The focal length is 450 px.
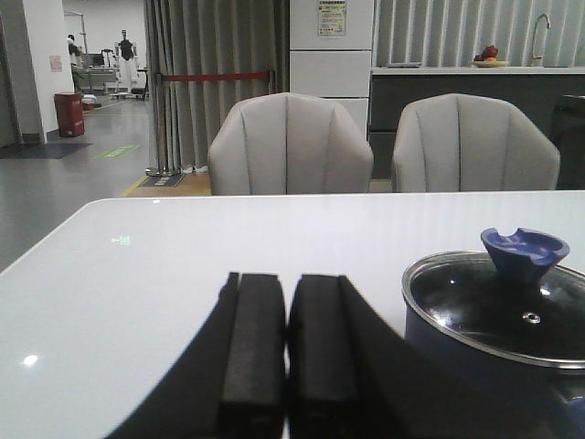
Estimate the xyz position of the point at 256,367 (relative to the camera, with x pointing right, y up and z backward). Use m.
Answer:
(-0.007, -0.031, -0.082)

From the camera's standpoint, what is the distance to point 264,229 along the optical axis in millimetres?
743

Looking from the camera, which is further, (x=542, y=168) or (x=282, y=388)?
(x=542, y=168)

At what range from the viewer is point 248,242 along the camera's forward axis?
26.98 inches

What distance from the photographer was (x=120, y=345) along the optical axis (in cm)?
44.6

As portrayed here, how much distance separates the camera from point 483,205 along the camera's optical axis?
0.863m

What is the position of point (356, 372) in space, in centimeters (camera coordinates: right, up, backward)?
(1.2, -3.2, -8.4)

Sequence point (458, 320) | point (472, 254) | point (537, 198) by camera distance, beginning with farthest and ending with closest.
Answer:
point (537, 198)
point (472, 254)
point (458, 320)

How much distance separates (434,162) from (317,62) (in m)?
1.903

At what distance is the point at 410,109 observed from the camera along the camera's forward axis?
1.362 m

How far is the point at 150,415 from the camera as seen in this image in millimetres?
67

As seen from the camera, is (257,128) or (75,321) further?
(257,128)

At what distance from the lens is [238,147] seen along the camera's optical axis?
129.1 centimetres

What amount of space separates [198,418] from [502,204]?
0.896 m

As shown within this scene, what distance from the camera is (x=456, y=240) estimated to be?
0.695m

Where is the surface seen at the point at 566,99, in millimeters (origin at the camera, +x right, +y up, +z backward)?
(1316, 481, -2179)

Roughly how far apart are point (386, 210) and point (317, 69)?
241.6 cm

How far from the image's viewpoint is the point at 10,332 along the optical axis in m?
0.464

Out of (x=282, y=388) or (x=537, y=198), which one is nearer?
(x=282, y=388)

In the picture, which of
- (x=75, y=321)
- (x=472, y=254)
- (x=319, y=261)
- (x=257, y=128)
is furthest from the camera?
(x=257, y=128)

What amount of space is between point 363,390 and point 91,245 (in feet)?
2.203

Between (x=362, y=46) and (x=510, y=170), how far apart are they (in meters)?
1.931

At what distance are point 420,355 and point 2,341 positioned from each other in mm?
494
